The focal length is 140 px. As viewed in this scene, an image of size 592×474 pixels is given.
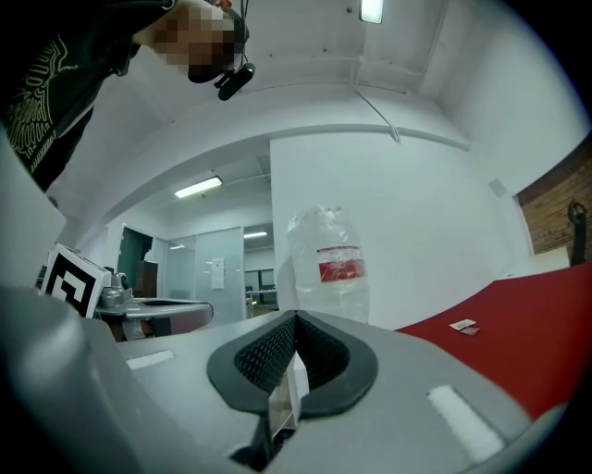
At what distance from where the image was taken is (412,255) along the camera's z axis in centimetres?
60.2

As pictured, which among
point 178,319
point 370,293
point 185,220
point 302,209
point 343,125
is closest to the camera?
point 178,319

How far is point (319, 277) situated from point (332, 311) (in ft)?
0.337

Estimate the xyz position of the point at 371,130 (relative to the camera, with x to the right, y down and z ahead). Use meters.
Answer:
(0.583, -0.847, 0.855)

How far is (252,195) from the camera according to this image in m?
2.862

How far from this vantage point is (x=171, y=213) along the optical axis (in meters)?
3.073

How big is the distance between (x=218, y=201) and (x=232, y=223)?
0.733 metres

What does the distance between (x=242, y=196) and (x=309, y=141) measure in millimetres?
2378

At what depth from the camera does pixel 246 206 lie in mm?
2817

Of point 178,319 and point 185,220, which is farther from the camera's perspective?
point 185,220

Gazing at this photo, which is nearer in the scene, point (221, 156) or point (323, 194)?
point (323, 194)

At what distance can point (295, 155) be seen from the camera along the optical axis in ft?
2.803

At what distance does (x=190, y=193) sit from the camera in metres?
2.395

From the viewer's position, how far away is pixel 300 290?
0.447 metres

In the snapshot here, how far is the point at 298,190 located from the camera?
2.535ft

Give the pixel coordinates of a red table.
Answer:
[518,325]

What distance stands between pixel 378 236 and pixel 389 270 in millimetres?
179

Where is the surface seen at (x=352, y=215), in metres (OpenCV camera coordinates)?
(0.294, -0.121, 0.697)
